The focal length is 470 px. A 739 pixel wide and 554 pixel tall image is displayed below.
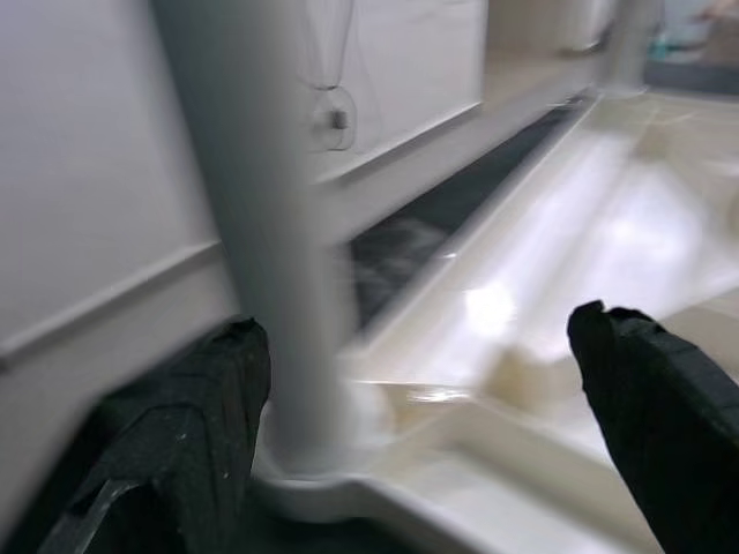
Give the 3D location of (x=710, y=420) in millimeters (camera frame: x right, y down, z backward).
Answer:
(47, 20, -63)

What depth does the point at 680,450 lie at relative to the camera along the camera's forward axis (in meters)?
0.068

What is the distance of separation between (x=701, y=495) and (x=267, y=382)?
0.259 feet

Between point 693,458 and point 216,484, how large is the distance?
7.1 cm

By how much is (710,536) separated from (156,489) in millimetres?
75

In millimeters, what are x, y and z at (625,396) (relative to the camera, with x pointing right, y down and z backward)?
(45, 22, -81)

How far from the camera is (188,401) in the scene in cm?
6.9

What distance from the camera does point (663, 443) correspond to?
0.071 metres

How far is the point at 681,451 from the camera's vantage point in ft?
0.222

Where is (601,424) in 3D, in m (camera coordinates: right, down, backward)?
(0.046, 0.030, -0.092)

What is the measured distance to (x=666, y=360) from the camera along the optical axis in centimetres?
7.3

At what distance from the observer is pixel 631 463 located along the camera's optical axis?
8.1 cm

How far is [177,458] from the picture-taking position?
62 mm

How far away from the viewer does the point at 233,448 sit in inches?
3.16

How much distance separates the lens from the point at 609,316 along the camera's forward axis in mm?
90

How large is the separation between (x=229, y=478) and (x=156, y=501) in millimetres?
19
